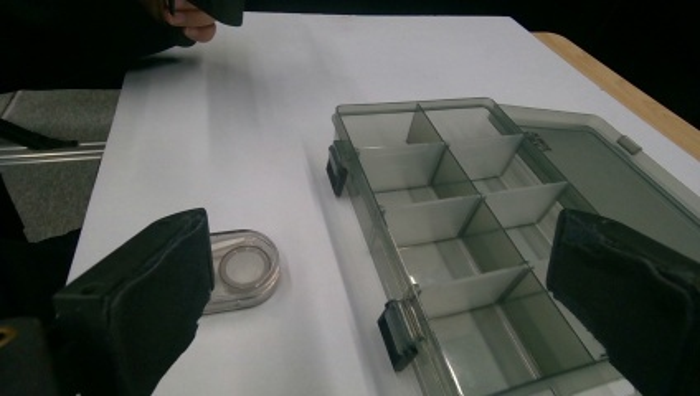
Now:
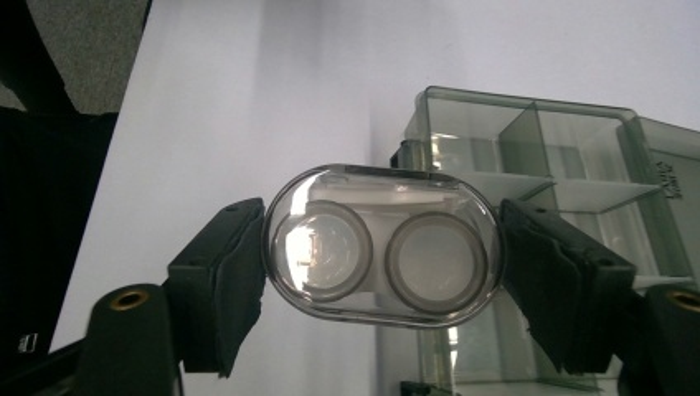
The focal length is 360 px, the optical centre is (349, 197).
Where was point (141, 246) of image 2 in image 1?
hidden
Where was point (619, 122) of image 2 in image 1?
[487, 111]
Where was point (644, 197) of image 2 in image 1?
[520, 148]
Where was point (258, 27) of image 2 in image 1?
[205, 107]
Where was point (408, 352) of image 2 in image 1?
[378, 302]
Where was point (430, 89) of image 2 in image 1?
[339, 108]
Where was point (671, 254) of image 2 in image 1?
[549, 176]
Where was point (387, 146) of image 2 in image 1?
[323, 163]
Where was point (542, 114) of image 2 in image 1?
[429, 114]
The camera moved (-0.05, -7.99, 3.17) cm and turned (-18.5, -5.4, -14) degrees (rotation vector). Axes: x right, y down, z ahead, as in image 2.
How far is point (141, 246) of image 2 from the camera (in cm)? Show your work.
Same point in image 1: hidden, so can't triangulate
Depth: about 17.7 cm
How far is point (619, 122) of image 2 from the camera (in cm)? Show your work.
Same point in image 1: (487, 111)
Lens distortion: small
With the camera's turn undone = (487, 111) rotated by (18.5, 5.4, 14) degrees = (585, 16)
Shift in y = 16 - 122 = -106 px
Pixels from centre = 16 - 197 = -181 px
Depth = (focal length * move down - pixels from centre * move ahead) / shift = (360 * (-7.99) - (-181) * 3.17) / (-106) = (-2876.4 - (-573.77)) / (-106) = -2302.63 / (-106) = 21.7 cm
